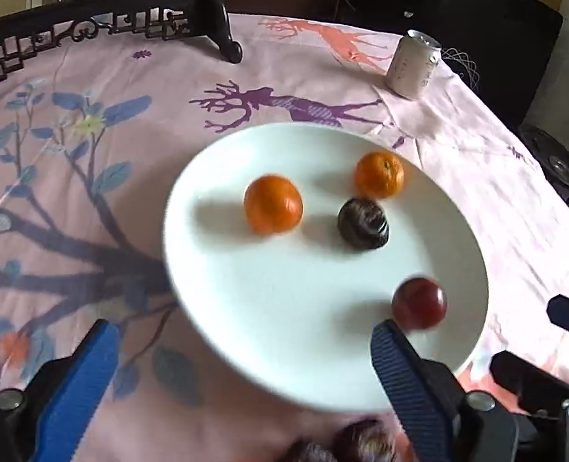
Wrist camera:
Camera-to-plate at <244, 287> range?
A) 5.9 inches B) 10.1 inches
B
Camera-to-surface at <421, 140> range?
A) 8.1 inches B) 16.4 inches C) 32.9 inches D) 4.1 inches
B
Camera-to-surface at <391, 378> range?
A) 7.8 inches B) 4.0 inches C) 15.1 inches
B
Camera-to-surface at <119, 212> range?
A) 5.7 inches B) 10.9 inches
B
